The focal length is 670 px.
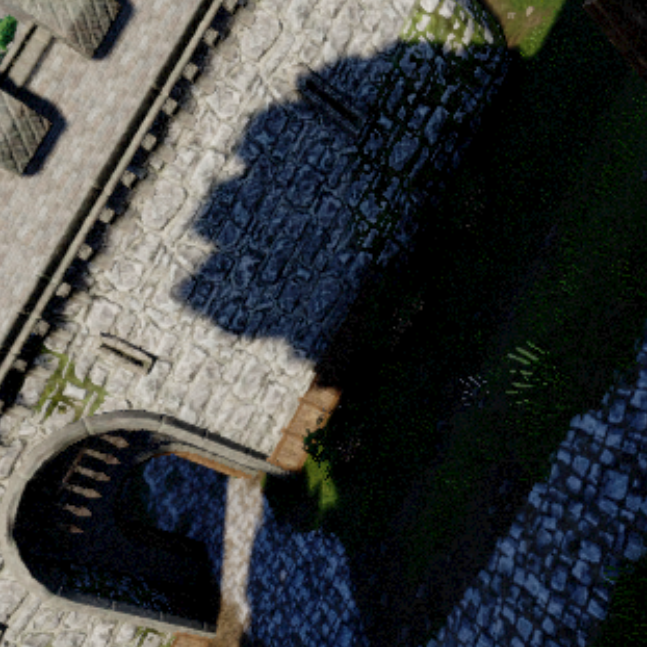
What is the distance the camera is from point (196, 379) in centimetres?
1825

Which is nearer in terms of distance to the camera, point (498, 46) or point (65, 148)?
point (65, 148)

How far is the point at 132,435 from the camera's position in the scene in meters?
20.4

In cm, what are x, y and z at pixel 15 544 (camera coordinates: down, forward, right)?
(530, 1688, -717)

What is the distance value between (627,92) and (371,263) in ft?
27.2

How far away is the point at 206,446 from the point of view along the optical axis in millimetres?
18426

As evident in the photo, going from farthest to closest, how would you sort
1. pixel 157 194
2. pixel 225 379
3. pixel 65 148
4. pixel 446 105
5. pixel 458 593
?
pixel 446 105 > pixel 225 379 > pixel 157 194 > pixel 65 148 > pixel 458 593

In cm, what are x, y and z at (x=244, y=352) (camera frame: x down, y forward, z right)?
(84, 1869, -202)

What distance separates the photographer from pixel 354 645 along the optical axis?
14379mm

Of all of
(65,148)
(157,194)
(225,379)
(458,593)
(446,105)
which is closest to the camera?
(458,593)

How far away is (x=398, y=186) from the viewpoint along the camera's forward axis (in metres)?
19.8

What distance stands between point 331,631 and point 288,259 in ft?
31.6

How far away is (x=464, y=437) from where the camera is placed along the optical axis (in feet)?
45.0

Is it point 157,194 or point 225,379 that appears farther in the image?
point 225,379

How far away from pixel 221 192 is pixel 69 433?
7.02 metres

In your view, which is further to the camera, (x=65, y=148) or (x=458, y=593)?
(x=65, y=148)

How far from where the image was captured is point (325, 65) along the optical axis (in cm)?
1841

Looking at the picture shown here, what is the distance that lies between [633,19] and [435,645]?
11.1 meters

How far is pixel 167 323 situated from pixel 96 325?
1.64 metres

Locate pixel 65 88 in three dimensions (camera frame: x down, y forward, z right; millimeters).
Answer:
(-5093, 15671, -5468)

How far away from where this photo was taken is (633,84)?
48.7 ft

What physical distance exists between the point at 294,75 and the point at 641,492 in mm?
13663

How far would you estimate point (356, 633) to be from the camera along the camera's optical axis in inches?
571
